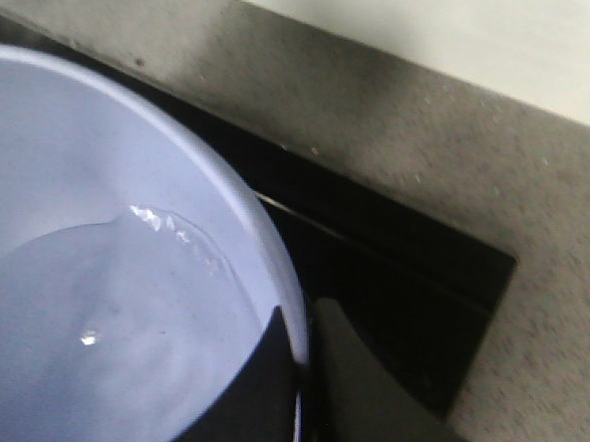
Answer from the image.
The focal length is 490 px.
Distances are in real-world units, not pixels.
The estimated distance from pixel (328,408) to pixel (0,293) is 13.7 centimeters.
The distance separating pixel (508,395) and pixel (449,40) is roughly 23.1 centimeters.
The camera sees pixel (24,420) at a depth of 16.4 centimeters.
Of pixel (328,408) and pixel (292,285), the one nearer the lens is pixel (328,408).
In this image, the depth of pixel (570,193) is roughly 32.2 centimeters.
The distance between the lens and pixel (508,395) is 29.3 centimeters.
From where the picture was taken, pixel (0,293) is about 17.0 centimeters away.
